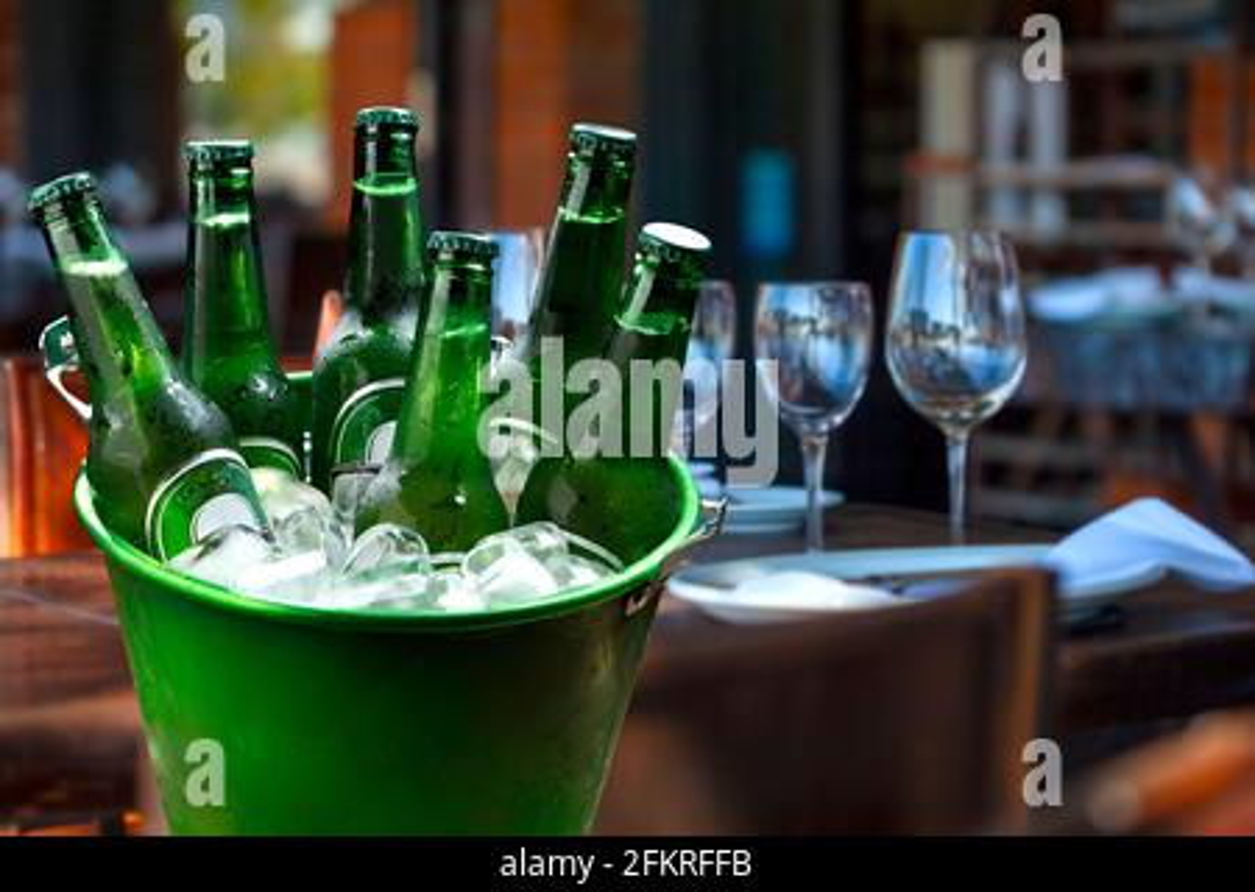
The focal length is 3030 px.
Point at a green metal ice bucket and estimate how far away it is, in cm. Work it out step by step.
Location: (383, 701)
Edge pixels: (143, 706), (628, 695)
Size in the image = sqrt((628 - 143)**2 + (706 - 695)**2) = 485 px
Actual size ~ 18.1 cm
Depth = focal length * actual size / size in the image = 3030 * 18.1 / 485 = 113.1 cm
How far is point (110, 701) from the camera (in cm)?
141.7
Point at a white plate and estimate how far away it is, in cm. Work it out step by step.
Location: (885, 564)
Edge pixels: (673, 581), (1158, 570)
Size in the image = sqrt((1158 - 673)**2 + (581 - 570)**2) = 485 px
Actual size ~ 27.3 cm
Depth = focal length * actual size / size in the image = 3030 * 27.3 / 485 = 170.6 cm
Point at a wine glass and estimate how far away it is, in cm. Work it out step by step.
Location: (955, 335)
Edge pixels: (955, 232), (960, 542)
Size in the image = sqrt((960 - 955)**2 + (542 - 232)**2) = 310 px
Actual size ~ 20.0 cm
Depth = focal length * actual size / size in the image = 3030 * 20.0 / 310 = 195.5 cm
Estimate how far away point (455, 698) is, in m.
1.116
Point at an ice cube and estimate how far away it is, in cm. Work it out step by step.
Location: (377, 592)
Edge pixels: (319, 597), (428, 589)
Size in the image = sqrt((428 - 319)**2 + (597 - 589)**2) = 109 px
Actual size ~ 4.1 cm
Depth = focal length * actual size / size in the image = 3030 * 4.1 / 109 = 114.0 cm
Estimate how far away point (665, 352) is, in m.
1.240
